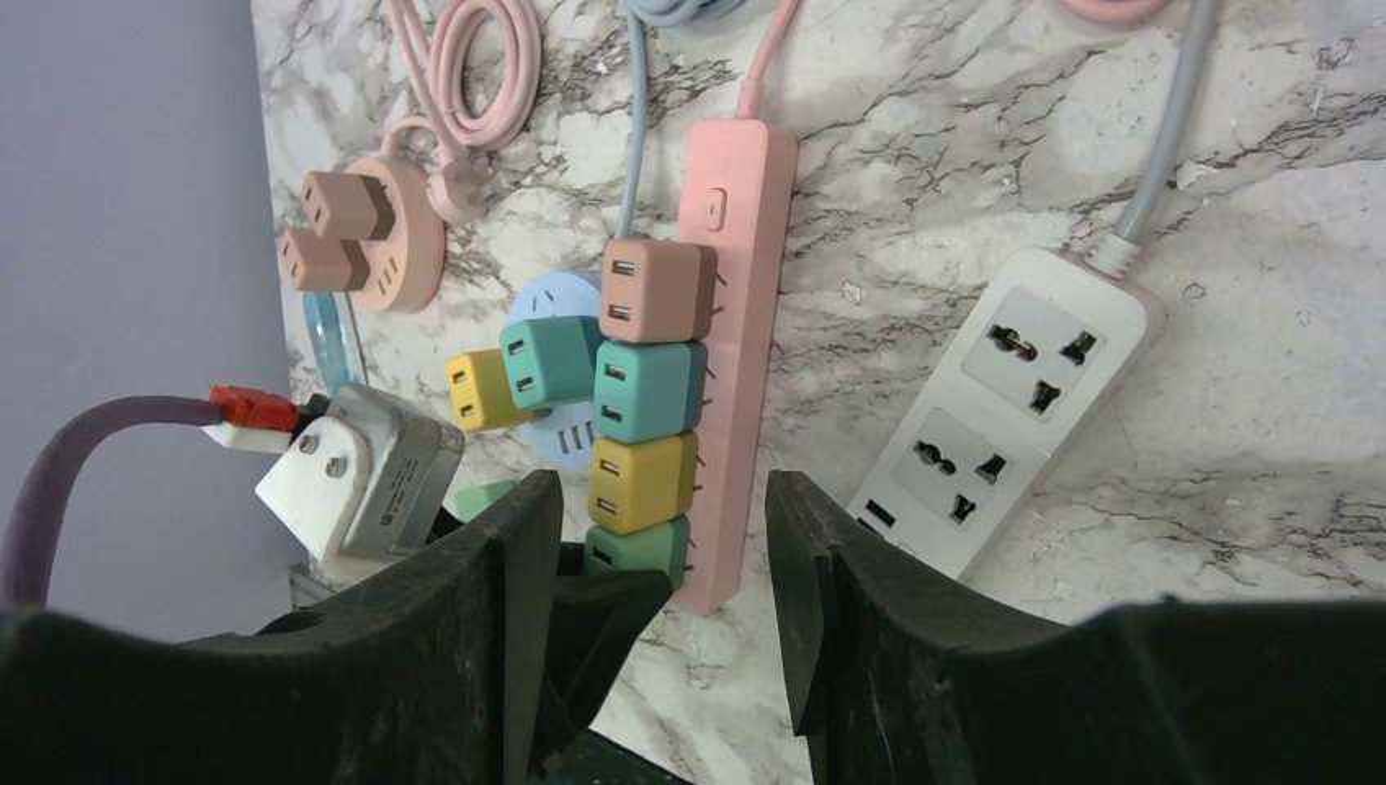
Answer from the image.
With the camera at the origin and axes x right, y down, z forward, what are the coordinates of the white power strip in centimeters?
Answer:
(11.6, -2.3, 22.4)
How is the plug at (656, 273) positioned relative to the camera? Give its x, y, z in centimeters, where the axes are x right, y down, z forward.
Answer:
(-1.7, -4.9, 28.2)
